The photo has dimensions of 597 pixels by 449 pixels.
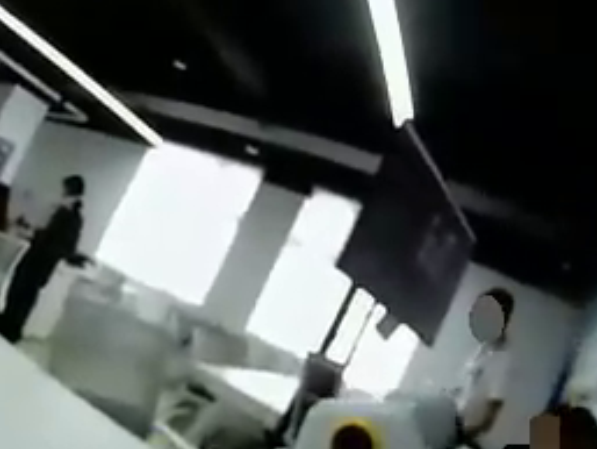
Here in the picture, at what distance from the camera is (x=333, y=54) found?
130.32 inches

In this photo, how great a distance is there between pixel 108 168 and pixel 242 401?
4.254 m

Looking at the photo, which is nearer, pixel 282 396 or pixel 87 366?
pixel 87 366

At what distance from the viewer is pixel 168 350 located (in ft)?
5.593

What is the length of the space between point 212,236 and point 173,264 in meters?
0.535

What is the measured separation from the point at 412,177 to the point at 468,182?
128.97 inches

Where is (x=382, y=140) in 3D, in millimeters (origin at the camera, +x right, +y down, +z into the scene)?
(741, -733, 4237)

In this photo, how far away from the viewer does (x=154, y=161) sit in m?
5.765

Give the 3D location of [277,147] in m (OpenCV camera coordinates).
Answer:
(-0.191, -0.747, 4.785)

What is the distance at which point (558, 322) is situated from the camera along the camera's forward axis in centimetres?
410.8

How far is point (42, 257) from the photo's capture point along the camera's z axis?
3.328 metres

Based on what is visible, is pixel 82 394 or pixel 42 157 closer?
pixel 82 394

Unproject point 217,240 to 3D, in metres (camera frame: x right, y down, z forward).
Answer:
(-0.880, 0.177, 5.307)

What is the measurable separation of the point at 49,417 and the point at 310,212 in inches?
177.82

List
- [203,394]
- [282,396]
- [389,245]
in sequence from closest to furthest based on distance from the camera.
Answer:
[389,245]
[203,394]
[282,396]

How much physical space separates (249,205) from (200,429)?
341.5cm

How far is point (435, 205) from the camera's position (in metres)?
1.199

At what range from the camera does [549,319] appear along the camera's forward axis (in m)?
4.130

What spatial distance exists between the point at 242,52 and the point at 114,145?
9.149 ft

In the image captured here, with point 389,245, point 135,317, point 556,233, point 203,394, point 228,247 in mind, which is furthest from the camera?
point 228,247

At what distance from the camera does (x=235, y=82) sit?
4.184 metres

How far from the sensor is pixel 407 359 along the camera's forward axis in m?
4.284

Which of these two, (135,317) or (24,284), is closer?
(135,317)
